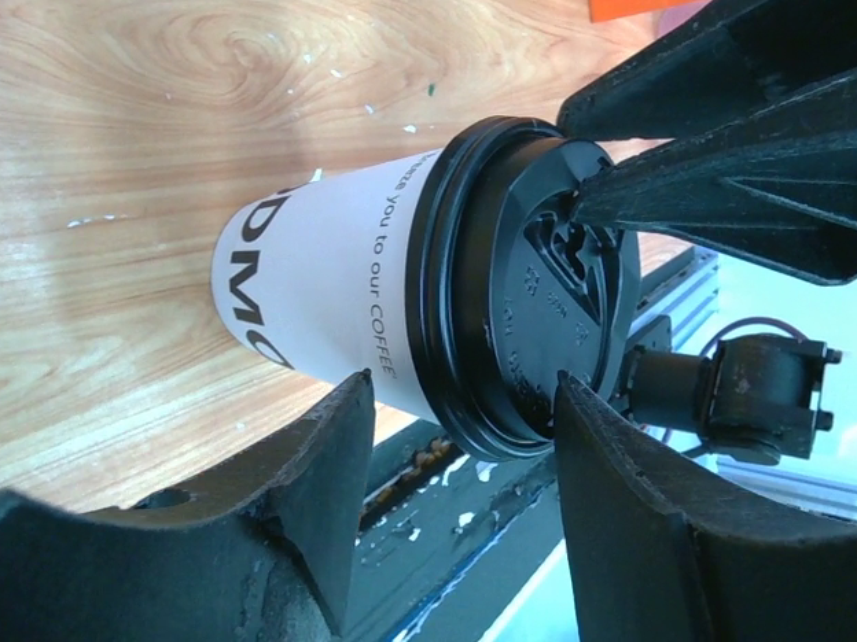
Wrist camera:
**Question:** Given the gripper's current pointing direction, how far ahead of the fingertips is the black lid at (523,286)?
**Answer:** The black lid at (523,286): 13 mm.

